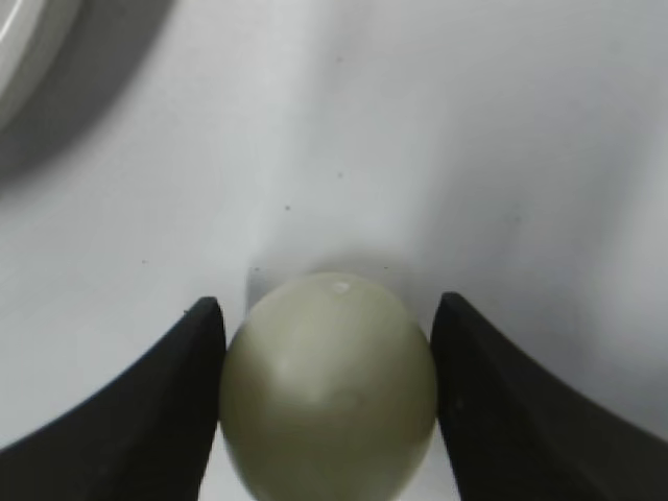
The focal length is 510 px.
Please verify whether the lens is less than 10 cm from point (477, 242). Reply YES or NO.
NO
Answer this for the image: point (474, 323) closer to the camera than point (103, 163)? Reply YES or NO.
YES
distance point (303, 399) and point (479, 413)
approx. 3.2 cm
camera to point (479, 413) distance pls
approx. 9.0 cm
Can you see whether point (303, 399) or point (125, 46) is farther from the camera?
point (125, 46)
I want to know how far point (432, 249) is from the camera.
approx. 13.7 cm
